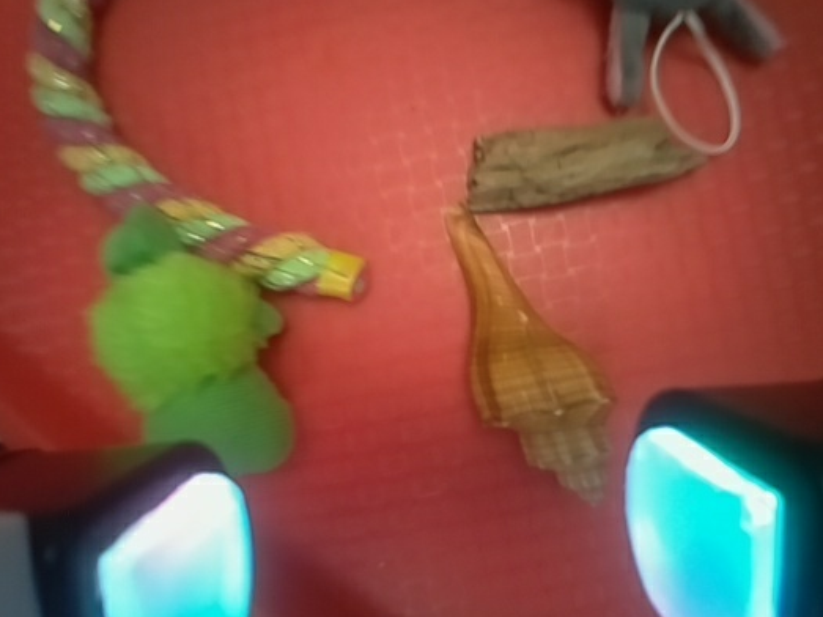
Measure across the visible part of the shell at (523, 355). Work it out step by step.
True size ≈ 2.7 cm
Edge pixels: (473, 396), (554, 331)
Apparent size = sqrt((554 - 473)^2 + (396 - 331)^2) = 104 px
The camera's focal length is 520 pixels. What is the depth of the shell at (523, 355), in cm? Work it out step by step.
Depth = focal length * true size / apparent size = 520 * 2.7 / 104 = 13.5 cm
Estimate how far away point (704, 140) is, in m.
0.15
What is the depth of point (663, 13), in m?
0.14
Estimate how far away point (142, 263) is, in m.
0.13
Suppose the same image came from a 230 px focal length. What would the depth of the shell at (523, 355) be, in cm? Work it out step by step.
Depth = focal length * true size / apparent size = 230 * 2.7 / 104 = 6.0 cm
